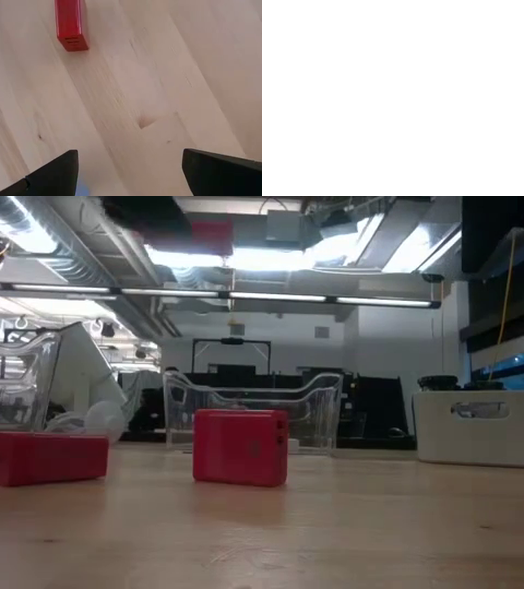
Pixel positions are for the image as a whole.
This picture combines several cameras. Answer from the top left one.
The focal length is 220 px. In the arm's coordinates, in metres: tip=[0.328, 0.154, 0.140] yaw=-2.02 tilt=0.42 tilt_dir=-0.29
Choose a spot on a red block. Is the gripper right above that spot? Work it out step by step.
Red block: pixel (71, 24)
Where the gripper would land: (130, 145)
Offset right in the image ≈ -0.061 m
Offset up in the image ≈ 0.125 m
Image right, in the arm's axes = (cos(yaw), sin(yaw)) = (cos(-2.02), sin(-2.02)) = (-0.434, -0.901)
Image up, in the arm's axes = (-sin(yaw), cos(yaw)) = (0.901, -0.434)
Move = offset right * image right + offset up * image up = -0.061 * (-0.434, -0.901) + 0.125 * (0.901, -0.434) = (0.139, 0.001) m
Goal = tip + move = (0.328, 0.154) + (0.139, 0.001) = (0.467, 0.155) m
Length of the move = sqrt(0.139^2 + 0.001^2) = 0.139 m
Lined up (within 0.02 m)? 0.139 >= 0.02, so no
